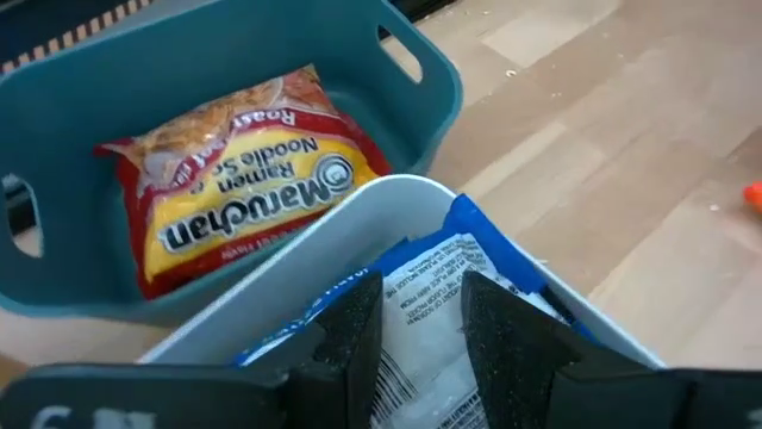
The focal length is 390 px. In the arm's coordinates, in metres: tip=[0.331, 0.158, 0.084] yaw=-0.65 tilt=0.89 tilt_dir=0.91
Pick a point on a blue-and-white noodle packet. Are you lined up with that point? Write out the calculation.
Blue-and-white noodle packet: at (441, 286)
Spot straight below the gripper: (420, 286)
Error right in the picture ≈ 0.005 m
Error up in the picture ≈ -0.001 m
Picture right, in the arm's axes = (cos(yaw), sin(yaw)) = (cos(-0.65), sin(-0.65)) = (0.796, -0.605)
Picture up, in the arm's axes = (-sin(yaw), cos(yaw)) = (0.605, 0.796)
Move = error right * picture right + error up * picture up = 0.005 * (0.796, -0.605) + (-0.001) * (0.605, 0.796) = (0.003, -0.004) m
Goal = tip + move = (0.331, 0.158) + (0.003, -0.004) = (0.334, 0.154) m
Distance to move = sqrt(0.003^2 + (-0.004)^2) = 0.005 m
Lined up (within 0.02 m)? 0.005 < 0.02, so yes
